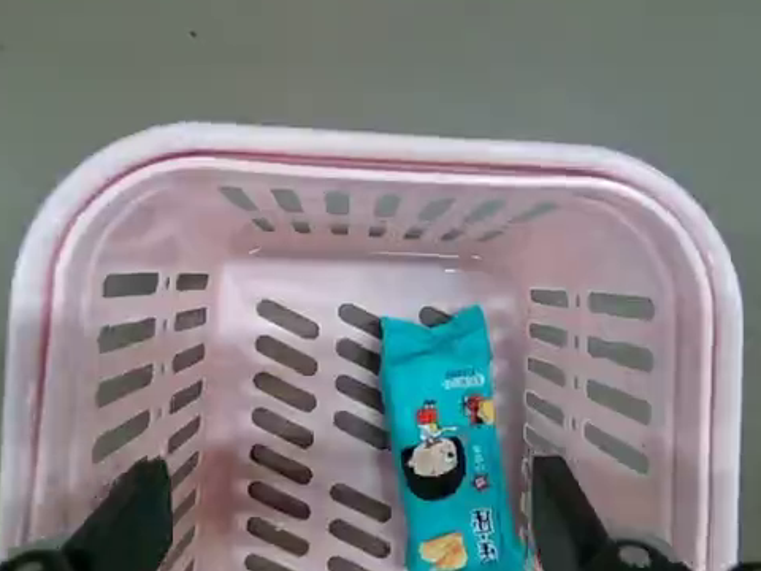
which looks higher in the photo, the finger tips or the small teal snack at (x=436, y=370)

The small teal snack at (x=436, y=370) is higher in the photo.

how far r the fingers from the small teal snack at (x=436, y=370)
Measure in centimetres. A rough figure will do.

It's 13cm.

